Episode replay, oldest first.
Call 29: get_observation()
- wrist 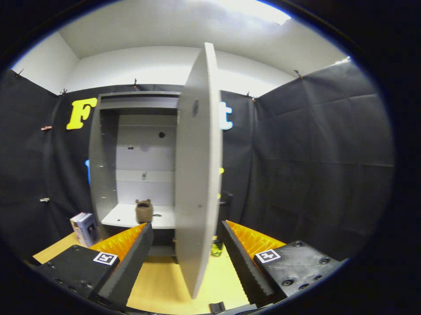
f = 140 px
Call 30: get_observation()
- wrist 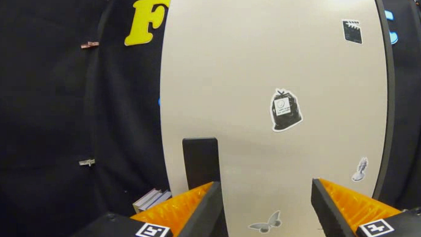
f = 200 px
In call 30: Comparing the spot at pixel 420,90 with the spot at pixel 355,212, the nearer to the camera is the spot at pixel 355,212.
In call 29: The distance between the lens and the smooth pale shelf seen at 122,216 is 499 millimeters.
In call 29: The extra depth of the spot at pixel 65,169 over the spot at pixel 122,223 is 182 millimeters.
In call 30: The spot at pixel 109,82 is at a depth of 838 millimeters.
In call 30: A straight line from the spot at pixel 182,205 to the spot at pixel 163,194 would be 556 millimeters long.
